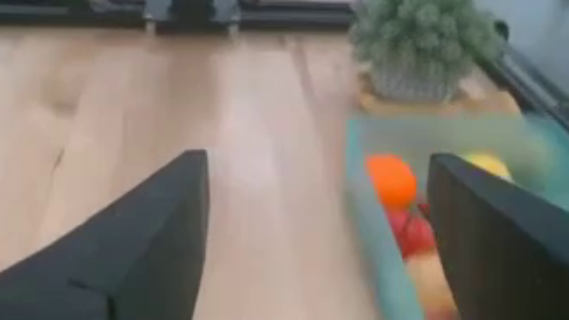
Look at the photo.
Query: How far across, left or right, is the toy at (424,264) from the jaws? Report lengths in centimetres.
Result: right: 10.1 cm
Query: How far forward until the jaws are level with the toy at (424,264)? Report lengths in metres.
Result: 0.226 m
